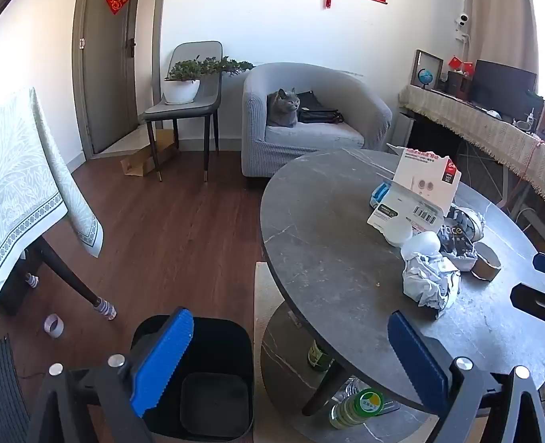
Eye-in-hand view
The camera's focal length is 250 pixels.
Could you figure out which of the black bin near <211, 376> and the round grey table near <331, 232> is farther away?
the black bin
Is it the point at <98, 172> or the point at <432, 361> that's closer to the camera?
the point at <432, 361>
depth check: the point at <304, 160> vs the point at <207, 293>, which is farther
the point at <207, 293>
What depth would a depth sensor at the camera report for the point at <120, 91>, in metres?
1.912 metres
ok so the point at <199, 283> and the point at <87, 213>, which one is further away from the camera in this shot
the point at <199, 283>
